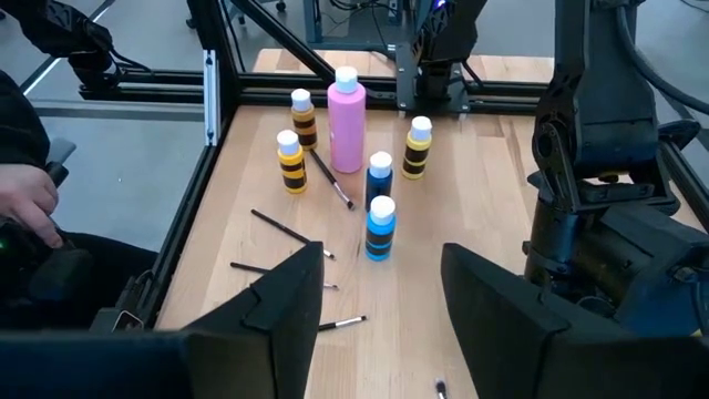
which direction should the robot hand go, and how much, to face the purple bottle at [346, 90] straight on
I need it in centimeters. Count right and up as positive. (-2.0, 2.2)
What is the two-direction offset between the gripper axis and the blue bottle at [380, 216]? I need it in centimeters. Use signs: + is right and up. (1.9, -10.5)
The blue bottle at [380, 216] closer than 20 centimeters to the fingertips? no
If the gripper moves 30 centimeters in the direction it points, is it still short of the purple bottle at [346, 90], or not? yes
